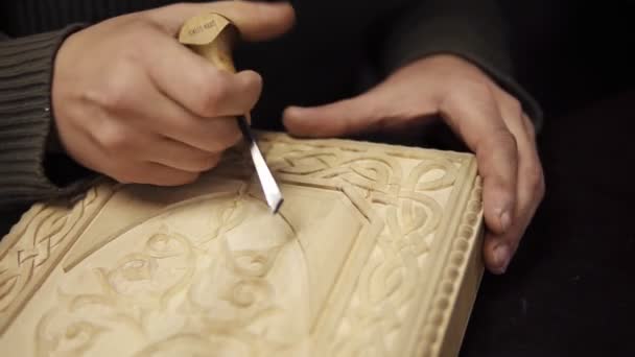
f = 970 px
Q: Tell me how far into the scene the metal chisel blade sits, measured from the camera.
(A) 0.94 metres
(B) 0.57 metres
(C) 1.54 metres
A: (B)
